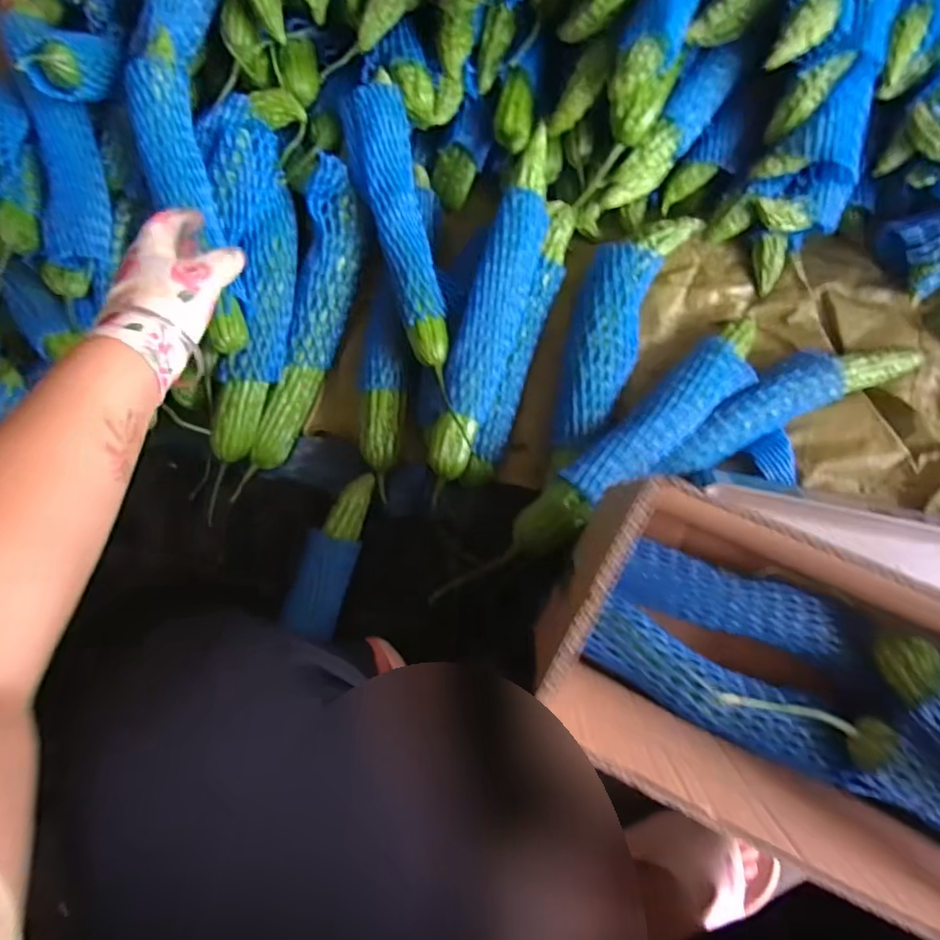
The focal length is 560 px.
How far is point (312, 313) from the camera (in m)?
0.61
